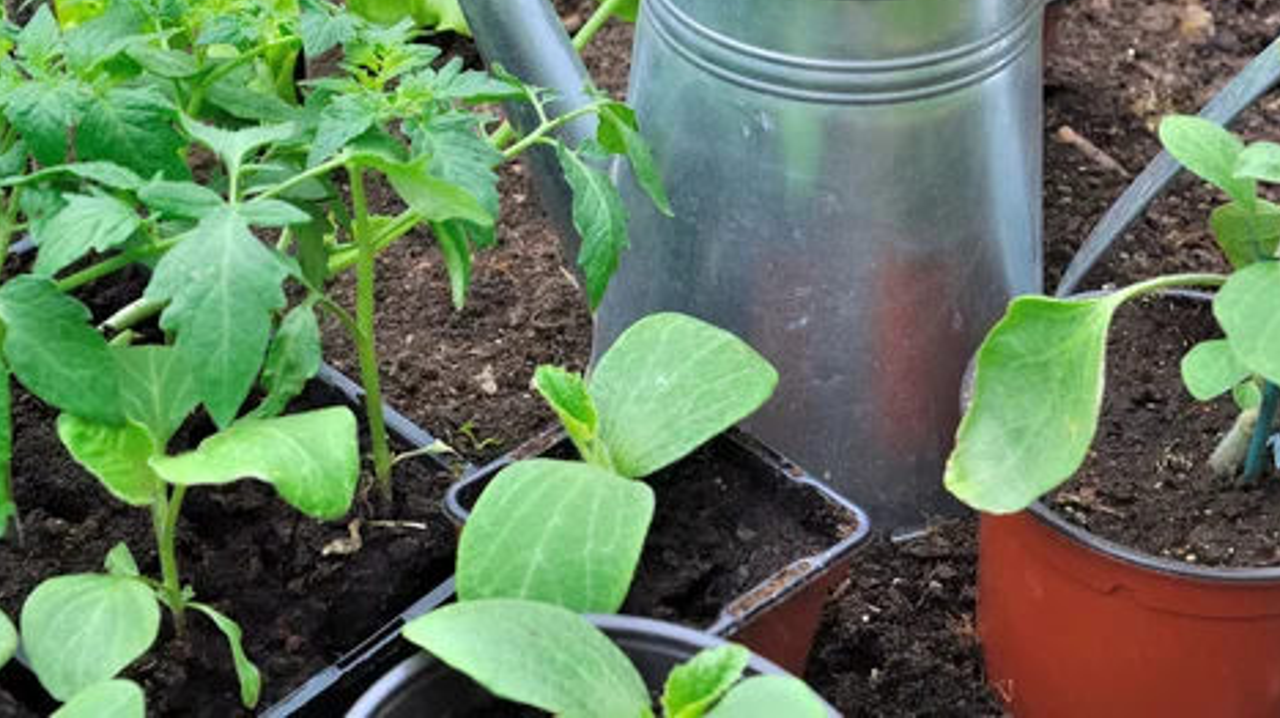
What's the spatial distance between the metal watering can seen at column 834, row 80 and pixel column 988, row 1, in centimetres? Answer: The distance is about 5.5 cm.
Distance of the plastic pot seen at column 779, row 593 relative to the young plant in pot seen at column 618, row 500, in centimetres? Answer: Estimated: 7.5 cm.
I'd like to know the distance between pixel column 755, row 163 and pixel column 1168, row 426. [centimetres] Answer: It comes to 16.4 cm.
Is the young plant in pot seen at column 618, row 500 less than 40 cm out from the lens? Answer: Nope.
